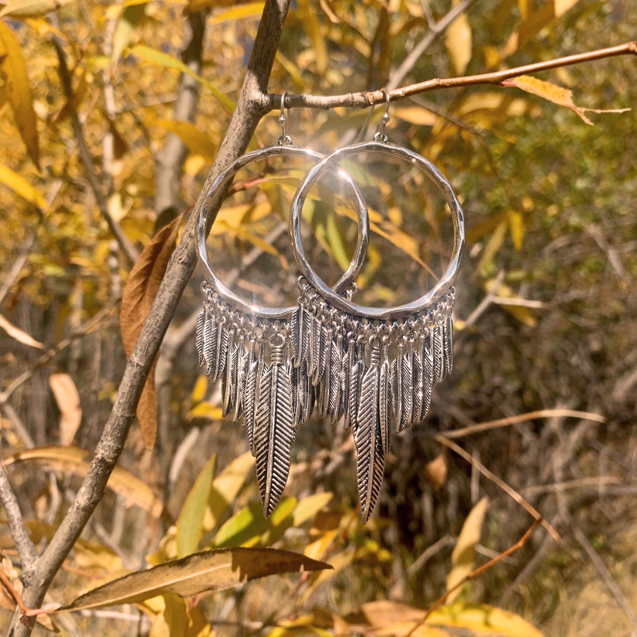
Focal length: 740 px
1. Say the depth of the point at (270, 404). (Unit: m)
0.171 meters
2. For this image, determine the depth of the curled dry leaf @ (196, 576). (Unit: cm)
17.5 centimeters
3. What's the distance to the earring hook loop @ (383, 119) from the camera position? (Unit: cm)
18.6 centimeters
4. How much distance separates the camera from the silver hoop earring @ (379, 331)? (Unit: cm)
17.8 centimeters
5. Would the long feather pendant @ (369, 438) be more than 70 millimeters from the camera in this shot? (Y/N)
Y
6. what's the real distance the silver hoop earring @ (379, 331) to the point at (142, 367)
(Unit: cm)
5.7 centimeters
